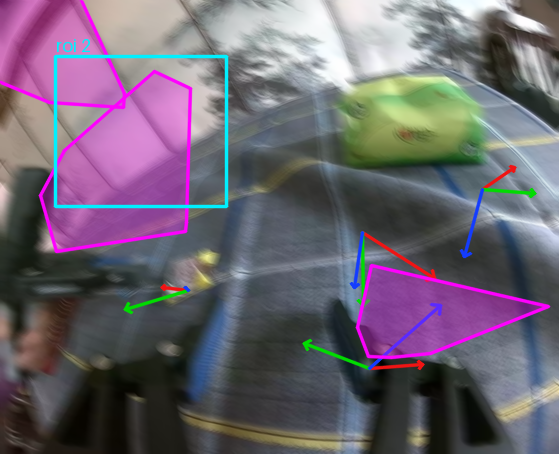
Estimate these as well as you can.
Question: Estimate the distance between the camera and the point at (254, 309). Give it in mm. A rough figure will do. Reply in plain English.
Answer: Approximately 146 millimeters.

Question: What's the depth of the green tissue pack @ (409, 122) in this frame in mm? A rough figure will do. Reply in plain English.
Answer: It's about 156 millimeters away.

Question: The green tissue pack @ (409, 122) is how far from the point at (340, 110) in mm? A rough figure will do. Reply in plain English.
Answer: 66 millimeters or so.

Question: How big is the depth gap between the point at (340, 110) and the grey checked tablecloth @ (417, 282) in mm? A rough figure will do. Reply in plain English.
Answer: Depth difference is 80 millimeters.

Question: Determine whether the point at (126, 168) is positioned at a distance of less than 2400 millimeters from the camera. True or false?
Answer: true

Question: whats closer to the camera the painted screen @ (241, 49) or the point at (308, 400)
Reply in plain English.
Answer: Should be the point at (308, 400).

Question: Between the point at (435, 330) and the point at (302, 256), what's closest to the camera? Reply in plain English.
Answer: the point at (435, 330)

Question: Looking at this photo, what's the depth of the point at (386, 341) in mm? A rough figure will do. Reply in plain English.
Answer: That's 102 millimeters.

